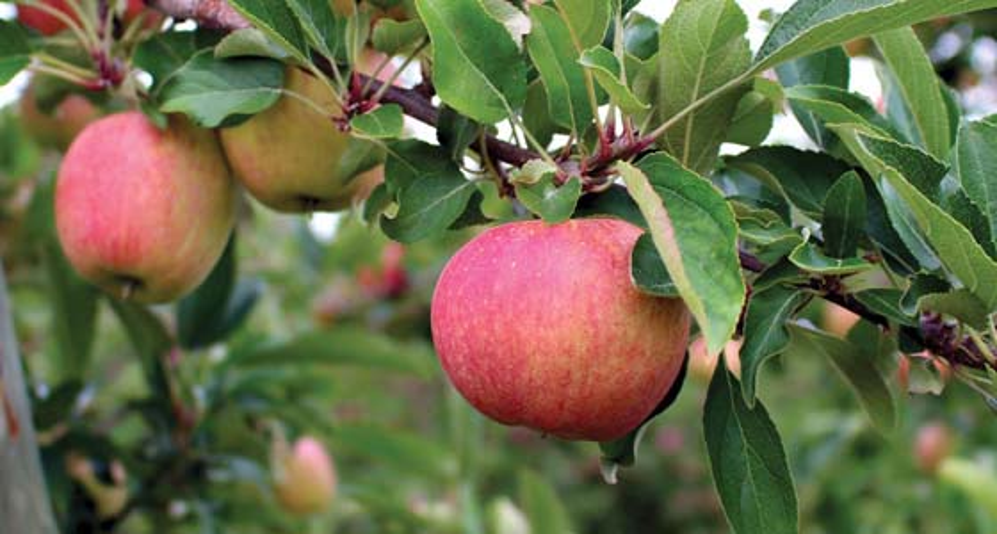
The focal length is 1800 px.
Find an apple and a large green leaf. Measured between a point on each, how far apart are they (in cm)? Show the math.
Apple: at (556, 328), depth ≈ 54.9 cm
Large green leaf: at (691, 241), depth ≈ 52.1 cm
Difference across the image ≈ 4.6 cm
Depth difference = 54.9 - 52.1 = 2.8 cm
Total distance = √(difference across the image² + depth difference²) = √(4.6² + 2.8²) = 5.4 cm
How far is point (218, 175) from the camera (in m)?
0.713
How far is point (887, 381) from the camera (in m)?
0.634
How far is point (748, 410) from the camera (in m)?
0.607
